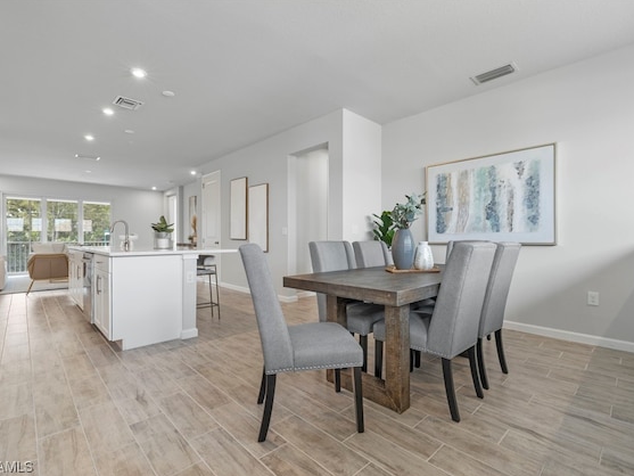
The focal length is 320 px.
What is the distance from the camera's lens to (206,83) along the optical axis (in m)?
3.45

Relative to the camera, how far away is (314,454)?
1447 mm

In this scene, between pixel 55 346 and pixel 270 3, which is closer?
pixel 270 3

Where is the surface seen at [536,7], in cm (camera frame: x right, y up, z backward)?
(157, 164, -228)

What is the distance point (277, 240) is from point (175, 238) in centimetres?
624

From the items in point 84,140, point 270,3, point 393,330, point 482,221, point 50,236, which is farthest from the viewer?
point 50,236

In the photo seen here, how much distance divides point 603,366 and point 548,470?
5.38 feet

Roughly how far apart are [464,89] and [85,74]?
3940 mm

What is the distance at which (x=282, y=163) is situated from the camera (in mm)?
5023

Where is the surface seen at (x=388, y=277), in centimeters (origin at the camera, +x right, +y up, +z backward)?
(47, -26, -209)

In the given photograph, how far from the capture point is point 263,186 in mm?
5369

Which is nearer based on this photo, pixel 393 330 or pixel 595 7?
pixel 393 330

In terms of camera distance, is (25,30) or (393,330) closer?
(393,330)

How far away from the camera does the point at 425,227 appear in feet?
13.5

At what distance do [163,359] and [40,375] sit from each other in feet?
2.59

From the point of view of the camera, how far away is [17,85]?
3.44m

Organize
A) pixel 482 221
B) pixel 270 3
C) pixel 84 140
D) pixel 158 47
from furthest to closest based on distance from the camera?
pixel 84 140 → pixel 482 221 → pixel 158 47 → pixel 270 3

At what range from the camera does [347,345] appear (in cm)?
160

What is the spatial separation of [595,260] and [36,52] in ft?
17.4

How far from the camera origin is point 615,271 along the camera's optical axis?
2822mm

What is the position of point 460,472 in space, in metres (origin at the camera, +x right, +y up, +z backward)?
(0.60, -0.97, -1.33)

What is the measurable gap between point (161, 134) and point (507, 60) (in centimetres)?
478

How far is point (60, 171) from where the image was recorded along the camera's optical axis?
7.84m
